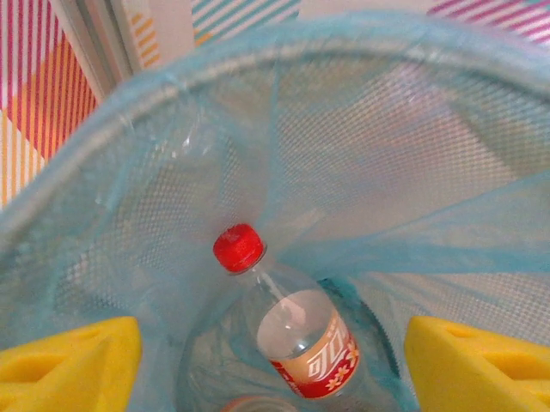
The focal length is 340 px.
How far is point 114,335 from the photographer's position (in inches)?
3.13

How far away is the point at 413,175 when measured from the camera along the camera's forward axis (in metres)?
0.180

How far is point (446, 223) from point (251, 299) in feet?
0.426

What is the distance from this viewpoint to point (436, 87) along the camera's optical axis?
0.144 meters

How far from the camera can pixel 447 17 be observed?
0.755ft

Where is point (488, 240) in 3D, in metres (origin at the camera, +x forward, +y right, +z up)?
(0.177, 0.115, -0.018)

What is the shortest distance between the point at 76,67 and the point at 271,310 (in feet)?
0.897

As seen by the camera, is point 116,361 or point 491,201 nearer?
point 116,361

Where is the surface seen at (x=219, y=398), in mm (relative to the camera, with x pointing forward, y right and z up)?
(315, -48, -181)

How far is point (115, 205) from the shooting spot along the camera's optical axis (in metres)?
0.116

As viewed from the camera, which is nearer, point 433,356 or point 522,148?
point 433,356

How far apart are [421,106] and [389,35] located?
0.121 feet

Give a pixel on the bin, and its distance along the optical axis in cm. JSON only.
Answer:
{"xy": [173, 86], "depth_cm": 11.4}

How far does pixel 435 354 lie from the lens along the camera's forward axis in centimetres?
7.8

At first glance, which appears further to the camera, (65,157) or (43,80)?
(43,80)

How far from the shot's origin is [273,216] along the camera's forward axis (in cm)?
22.3

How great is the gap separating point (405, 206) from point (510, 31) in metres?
0.150

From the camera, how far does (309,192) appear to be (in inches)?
8.24
